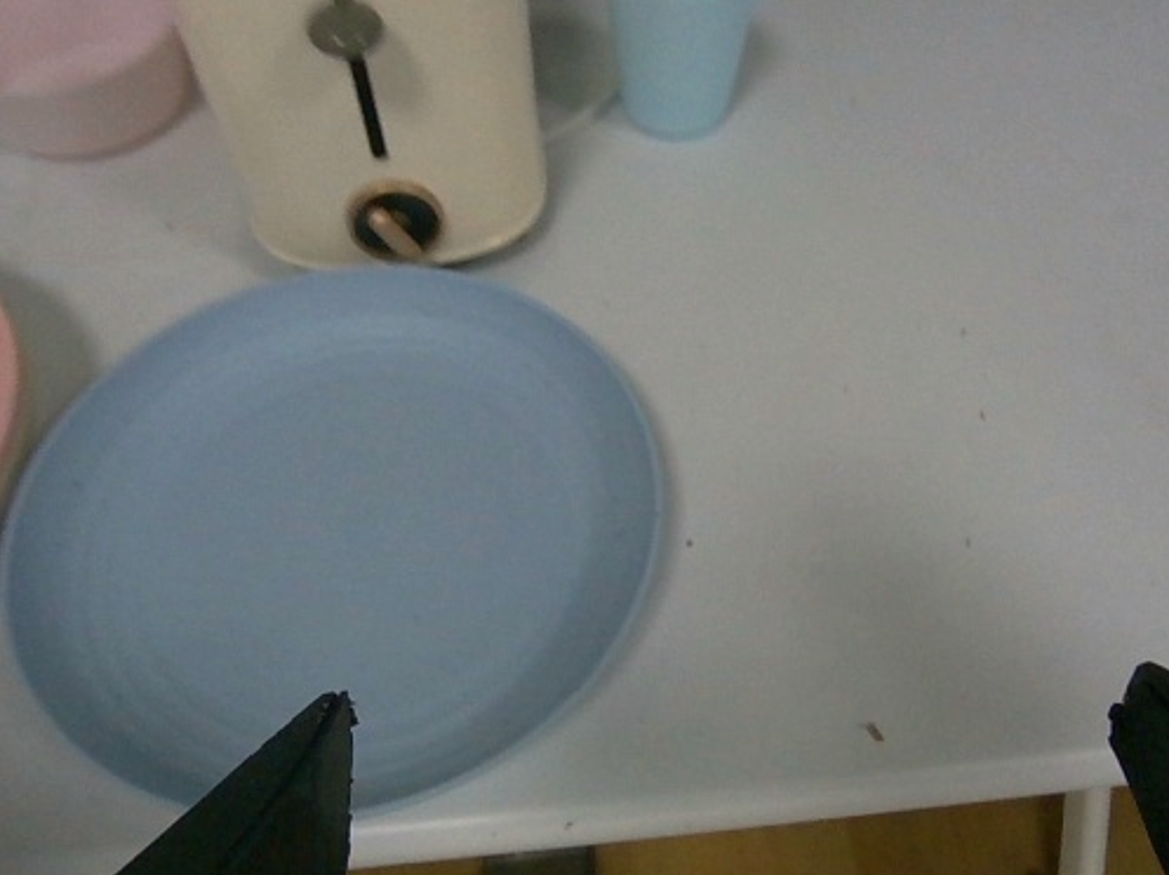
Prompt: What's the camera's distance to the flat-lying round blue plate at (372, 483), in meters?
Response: Its depth is about 0.362 meters.

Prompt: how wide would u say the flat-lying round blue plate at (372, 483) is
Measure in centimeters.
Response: Close to 22.4 centimeters.

